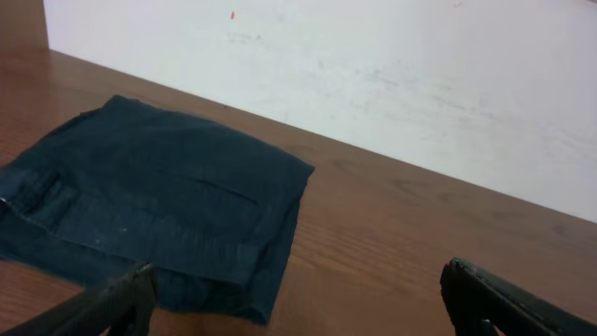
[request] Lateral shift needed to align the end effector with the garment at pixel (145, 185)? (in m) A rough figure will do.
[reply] The off-center distance of the garment at pixel (145, 185) from the gripper centerline is 0.14 metres to the left.
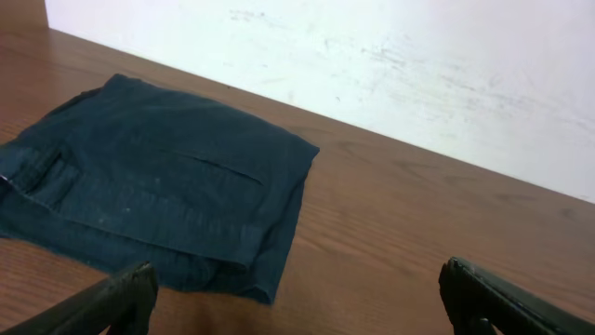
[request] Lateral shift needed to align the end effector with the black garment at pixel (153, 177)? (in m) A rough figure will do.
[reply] The off-center distance of the black garment at pixel (153, 177) from the gripper centerline is 0.13 metres to the left.
